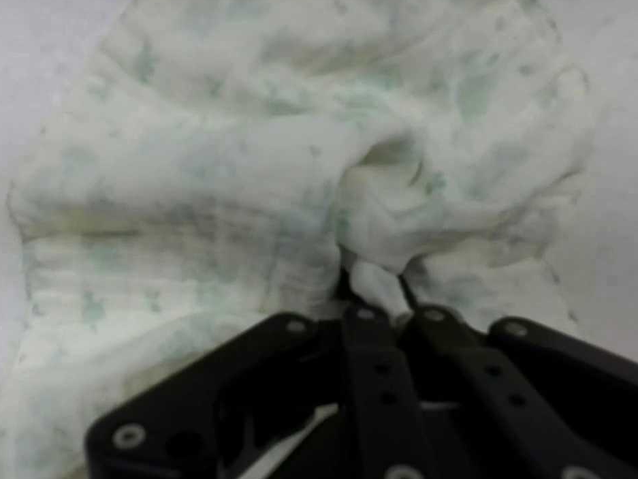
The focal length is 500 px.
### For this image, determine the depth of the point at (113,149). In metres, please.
0.14 m

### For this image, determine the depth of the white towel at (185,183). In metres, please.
0.14 m

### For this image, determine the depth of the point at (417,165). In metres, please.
0.15 m

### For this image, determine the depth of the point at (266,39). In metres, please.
0.14 m

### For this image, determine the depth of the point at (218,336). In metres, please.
0.15 m

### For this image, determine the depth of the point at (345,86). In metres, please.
0.15 m

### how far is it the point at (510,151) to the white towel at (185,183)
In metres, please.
0.09 m

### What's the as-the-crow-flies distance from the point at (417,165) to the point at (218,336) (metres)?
0.08 m

